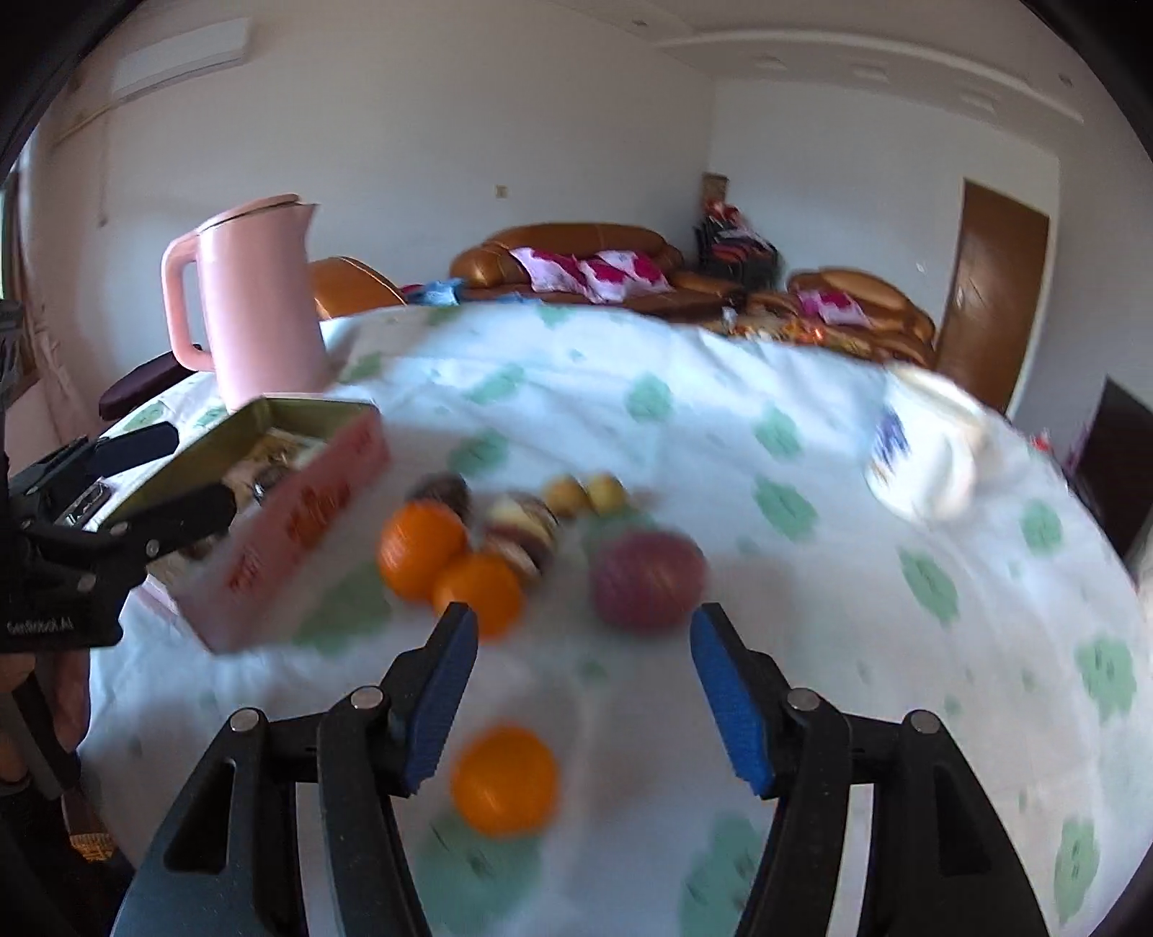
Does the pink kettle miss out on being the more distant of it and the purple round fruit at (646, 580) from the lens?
no
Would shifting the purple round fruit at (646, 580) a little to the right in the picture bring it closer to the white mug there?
yes
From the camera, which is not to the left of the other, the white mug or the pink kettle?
the white mug
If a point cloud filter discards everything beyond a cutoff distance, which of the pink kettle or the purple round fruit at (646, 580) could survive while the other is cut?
the purple round fruit
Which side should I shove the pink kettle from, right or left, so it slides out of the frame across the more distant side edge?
left
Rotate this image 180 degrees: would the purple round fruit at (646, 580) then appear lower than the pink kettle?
no
